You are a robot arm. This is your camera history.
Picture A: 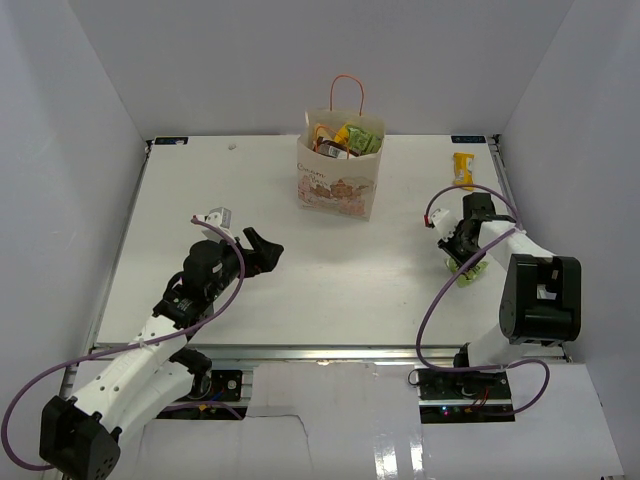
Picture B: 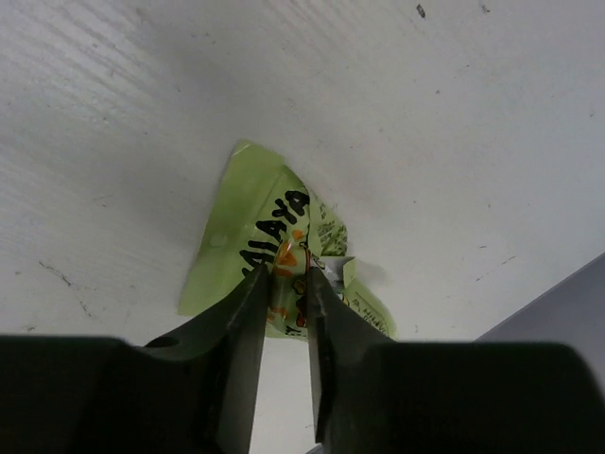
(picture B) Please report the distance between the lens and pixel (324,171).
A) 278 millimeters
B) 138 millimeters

B

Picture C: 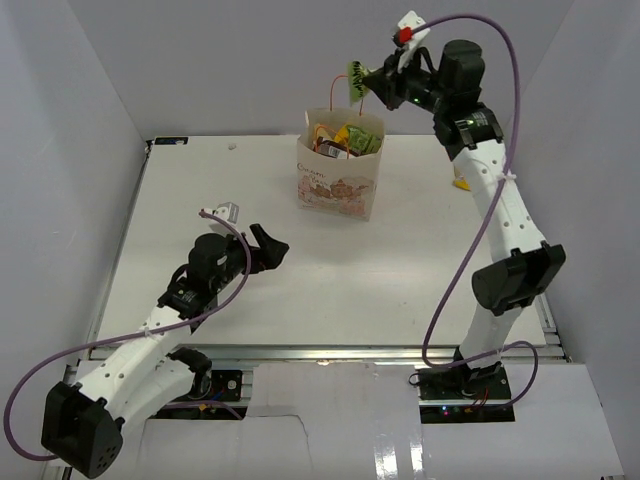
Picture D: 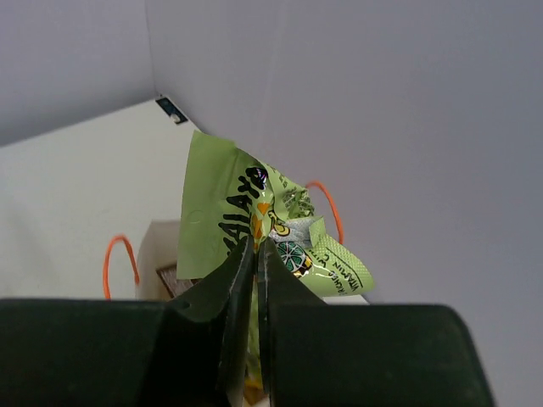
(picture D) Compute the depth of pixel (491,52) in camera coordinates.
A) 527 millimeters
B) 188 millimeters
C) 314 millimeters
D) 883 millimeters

C

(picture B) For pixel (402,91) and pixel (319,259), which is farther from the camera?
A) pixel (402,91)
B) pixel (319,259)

B

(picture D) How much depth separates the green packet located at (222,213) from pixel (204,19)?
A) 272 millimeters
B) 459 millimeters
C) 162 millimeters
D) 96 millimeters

B

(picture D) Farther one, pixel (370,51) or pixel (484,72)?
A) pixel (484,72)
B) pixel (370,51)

B

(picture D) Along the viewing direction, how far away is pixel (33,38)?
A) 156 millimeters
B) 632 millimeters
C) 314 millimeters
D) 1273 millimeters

B

